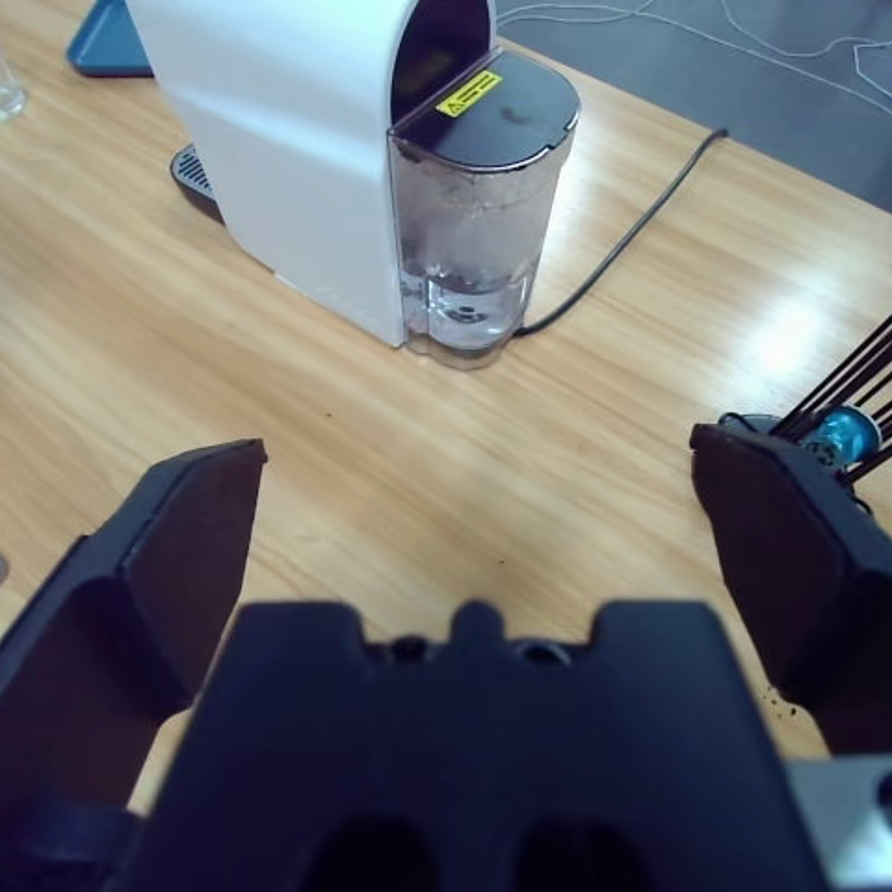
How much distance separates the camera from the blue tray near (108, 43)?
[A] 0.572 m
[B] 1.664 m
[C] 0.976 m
A
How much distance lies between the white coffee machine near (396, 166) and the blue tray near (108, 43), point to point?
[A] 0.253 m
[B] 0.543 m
B
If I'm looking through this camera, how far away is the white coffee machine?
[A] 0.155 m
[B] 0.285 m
B
